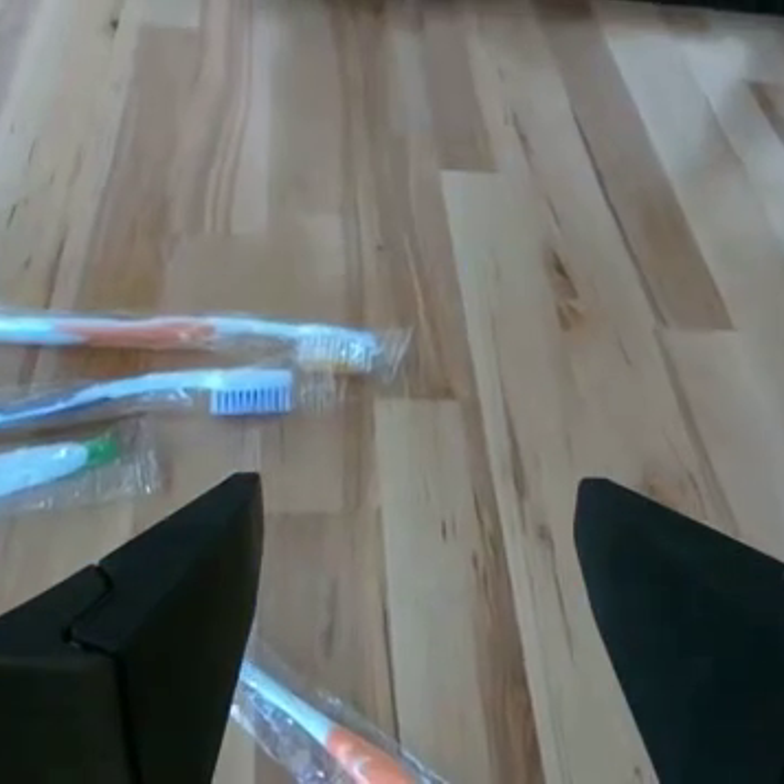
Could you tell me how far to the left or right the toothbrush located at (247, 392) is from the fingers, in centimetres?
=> Best guess: 5.6 centimetres to the left.
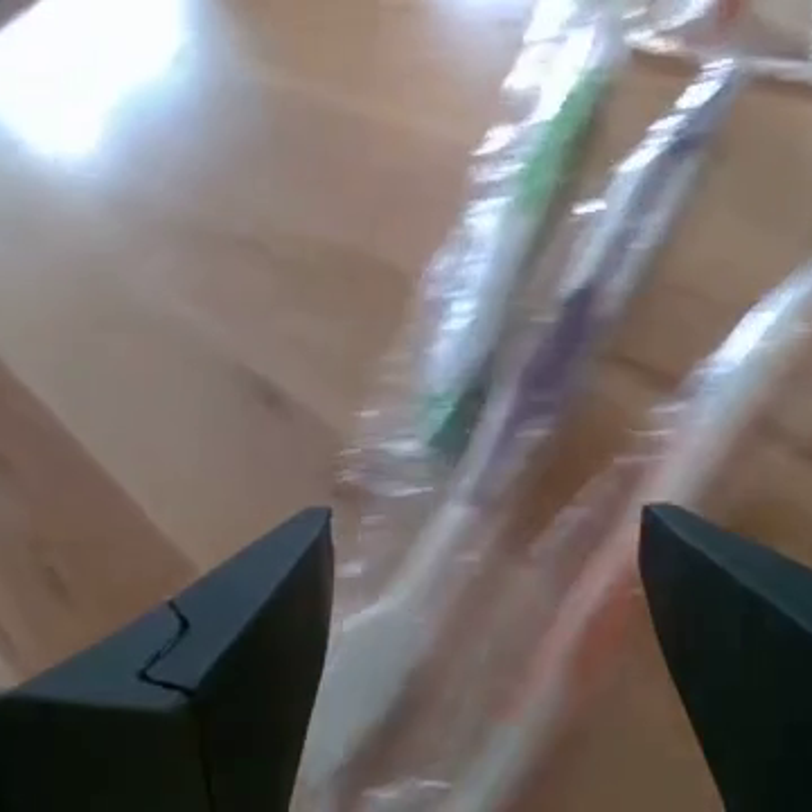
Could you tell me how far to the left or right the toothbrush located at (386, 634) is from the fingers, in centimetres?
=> Best guess: 1.8 centimetres to the left.
